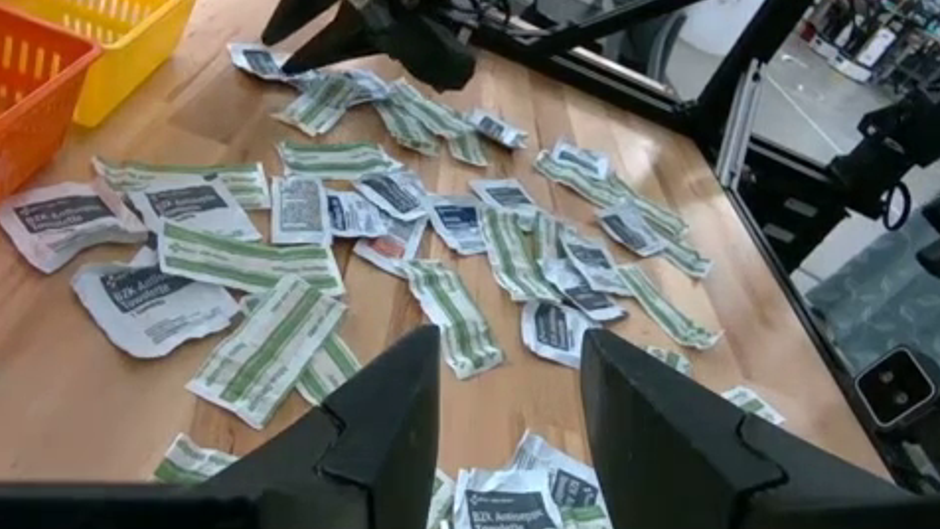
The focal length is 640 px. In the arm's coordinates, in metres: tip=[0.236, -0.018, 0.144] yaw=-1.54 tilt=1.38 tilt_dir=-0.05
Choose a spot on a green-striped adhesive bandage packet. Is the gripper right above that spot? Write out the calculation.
Green-striped adhesive bandage packet: at (247, 376)
Going straight down, the gripper lands: below the picture
Offset right in the picture ≈ -0.047 m
Offset up in the picture ≈ 0.119 m
Picture right, in the arm's axes = (cos(yaw), sin(yaw)) = (cos(-1.54), sin(-1.54)) = (0.031, -1.000)
Picture up, in the arm's axes = (-sin(yaw), cos(yaw)) = (1.000, 0.031)
Move = offset right × picture right + offset up × picture up = -0.047 × (0.031, -1.000) + 0.119 × (1.000, 0.031) = (0.118, 0.051) m
Goal = tip + move = (0.236, -0.018) + (0.118, 0.051) = (0.354, 0.033) m
Length of the move = √(0.118² + 0.051²) = 0.129 m
Lined up (within 0.02 m)? 0.129 ≥ 0.02, so no
